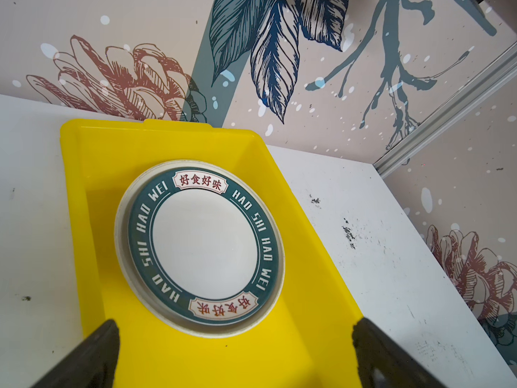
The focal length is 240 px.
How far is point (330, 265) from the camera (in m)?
0.276
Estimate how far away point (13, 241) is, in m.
0.238
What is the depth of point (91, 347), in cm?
7.7
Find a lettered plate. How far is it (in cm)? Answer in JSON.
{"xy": [200, 250], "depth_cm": 26.6}
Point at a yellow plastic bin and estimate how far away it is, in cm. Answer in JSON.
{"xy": [288, 366], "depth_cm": 28.5}
